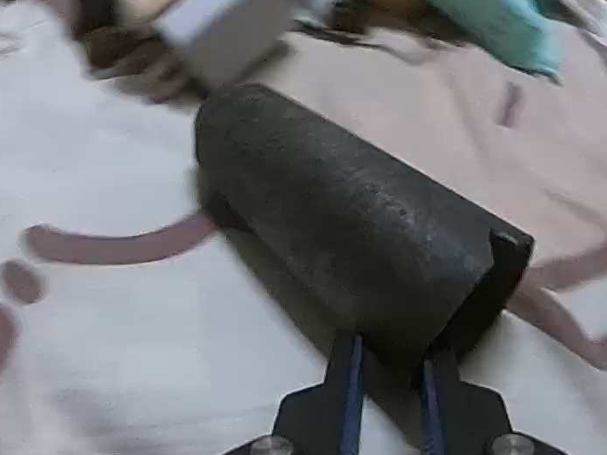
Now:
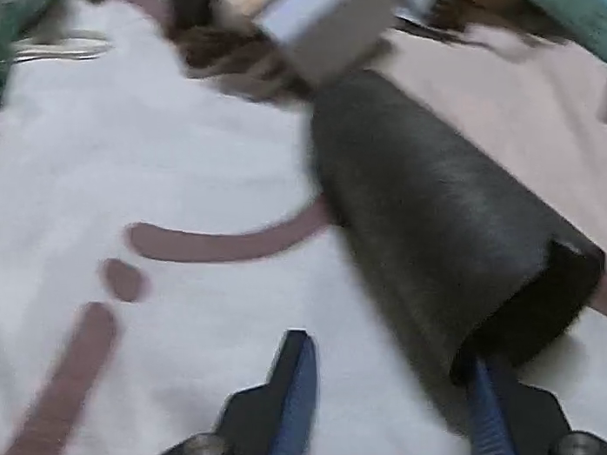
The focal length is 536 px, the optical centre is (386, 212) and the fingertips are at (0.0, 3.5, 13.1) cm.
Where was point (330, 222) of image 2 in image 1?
[222, 225]
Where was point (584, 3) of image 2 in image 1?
[487, 8]
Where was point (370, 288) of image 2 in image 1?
[269, 289]
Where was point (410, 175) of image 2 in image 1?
[328, 181]
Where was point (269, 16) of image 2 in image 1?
[169, 18]
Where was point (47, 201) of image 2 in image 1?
out of view
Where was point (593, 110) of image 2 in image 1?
[491, 113]
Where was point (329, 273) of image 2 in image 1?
[222, 275]
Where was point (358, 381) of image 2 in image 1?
[262, 381]
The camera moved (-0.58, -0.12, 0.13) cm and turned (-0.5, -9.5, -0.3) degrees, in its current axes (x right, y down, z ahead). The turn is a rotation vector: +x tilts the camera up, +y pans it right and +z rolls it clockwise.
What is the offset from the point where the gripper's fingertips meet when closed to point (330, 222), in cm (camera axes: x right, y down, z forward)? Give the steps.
In image 1: (222, 225)
Lens distortion: too large to triangulate
Estimated depth ≈ 15.9 cm
Right of the camera = (x − centre x) × depth ÷ focal length = (330 − 386) × 15.9 ÷ 536 = -1.7 cm
Down from the camera = (y − centre y) × depth ÷ focal length = (222 − 212) × 15.9 ÷ 536 = 0.3 cm
From the fingertips = (right, down, depth) − fingertips = (-1.7, 0.3, 15.9) − (0.0, 3.5, 13.1) = (-1.7, -3.2, 2.8) cm
Between the fingers? no
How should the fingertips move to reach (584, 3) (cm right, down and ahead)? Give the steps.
In image 1: (487, 8)
Lens distortion: too large to triangulate
Estimated depth ≈ 22.9 cm
Right of the camera ≈ 9.4 cm
Down from the camera ≈ -9.9 cm
From the fingertips = (right, down, depth) − fingertips = (9.4, -9.9, 22.9) − (0.0, 3.5, 13.1) = (9.4, -13.4, 9.8) cm
Between the fingers? no
